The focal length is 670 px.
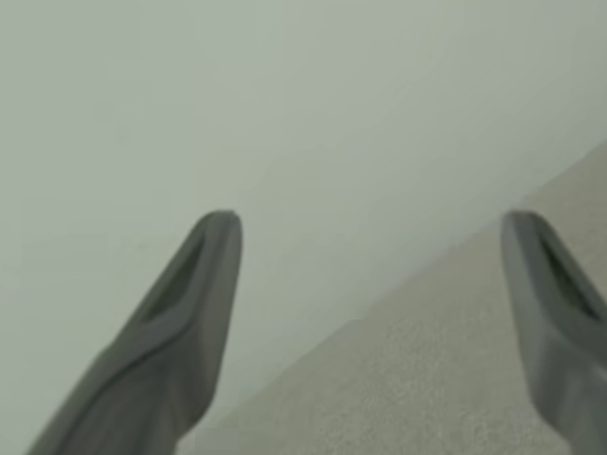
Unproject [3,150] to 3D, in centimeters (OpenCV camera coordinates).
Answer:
(-32.0, -8.4, 73.1)

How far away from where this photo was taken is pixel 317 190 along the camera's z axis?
671mm

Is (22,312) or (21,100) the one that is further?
(22,312)

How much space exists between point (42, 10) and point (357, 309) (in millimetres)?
439

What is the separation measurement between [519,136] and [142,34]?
364 mm

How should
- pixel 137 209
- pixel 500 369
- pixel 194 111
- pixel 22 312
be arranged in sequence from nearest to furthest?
1. pixel 500 369
2. pixel 194 111
3. pixel 137 209
4. pixel 22 312

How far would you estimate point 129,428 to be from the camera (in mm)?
74

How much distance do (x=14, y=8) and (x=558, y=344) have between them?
2.220 feet

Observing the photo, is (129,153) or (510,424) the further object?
(129,153)

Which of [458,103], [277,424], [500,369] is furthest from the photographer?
[458,103]

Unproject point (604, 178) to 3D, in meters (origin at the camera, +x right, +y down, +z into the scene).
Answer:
(0.179, -0.030, 0.378)

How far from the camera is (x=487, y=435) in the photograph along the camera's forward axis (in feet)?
1.007

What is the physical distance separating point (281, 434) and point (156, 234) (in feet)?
1.065

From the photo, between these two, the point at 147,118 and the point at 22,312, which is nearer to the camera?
the point at 147,118

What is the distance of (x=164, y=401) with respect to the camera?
0.081 meters

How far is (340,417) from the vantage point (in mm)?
435

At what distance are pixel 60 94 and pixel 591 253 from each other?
0.543 m

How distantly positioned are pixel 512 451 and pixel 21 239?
26.04 inches

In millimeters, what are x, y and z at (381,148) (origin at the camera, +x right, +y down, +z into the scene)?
(74, -78, 630)

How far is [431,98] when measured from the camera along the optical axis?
23.32 inches

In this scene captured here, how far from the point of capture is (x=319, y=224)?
691 millimetres

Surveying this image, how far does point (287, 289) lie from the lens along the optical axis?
0.746 metres

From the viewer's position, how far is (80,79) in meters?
0.665
